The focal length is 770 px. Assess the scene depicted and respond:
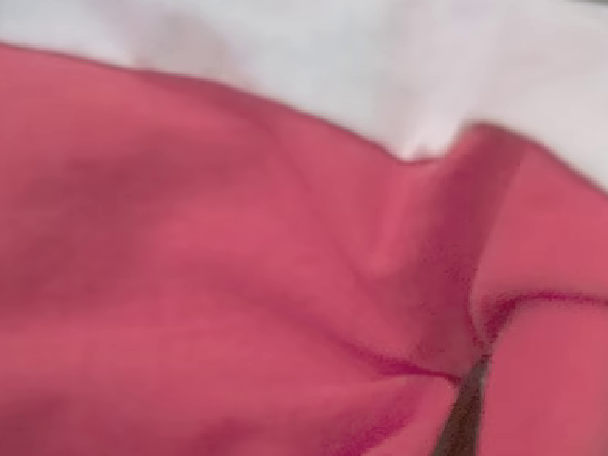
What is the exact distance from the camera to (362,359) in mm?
147

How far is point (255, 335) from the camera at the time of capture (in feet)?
0.506

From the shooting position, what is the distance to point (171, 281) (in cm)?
16.1

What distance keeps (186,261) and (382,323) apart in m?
0.041

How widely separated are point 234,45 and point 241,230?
0.136 feet

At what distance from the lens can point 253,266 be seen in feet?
0.520

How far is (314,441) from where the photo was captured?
0.136 meters

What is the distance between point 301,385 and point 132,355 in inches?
1.25

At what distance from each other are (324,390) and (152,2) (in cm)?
9.4

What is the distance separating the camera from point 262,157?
167mm

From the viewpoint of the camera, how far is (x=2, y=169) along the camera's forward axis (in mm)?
171

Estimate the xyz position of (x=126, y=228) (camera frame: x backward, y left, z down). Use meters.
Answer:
(-0.167, 0.034, 0.001)

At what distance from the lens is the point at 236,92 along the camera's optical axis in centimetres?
17.3

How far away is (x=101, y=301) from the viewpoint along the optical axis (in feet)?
0.532

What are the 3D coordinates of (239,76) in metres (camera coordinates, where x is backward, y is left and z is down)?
(-0.174, 0.012, -0.031)

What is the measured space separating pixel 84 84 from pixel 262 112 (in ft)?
0.120

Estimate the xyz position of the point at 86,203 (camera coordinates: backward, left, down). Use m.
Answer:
(-0.168, 0.041, -0.004)
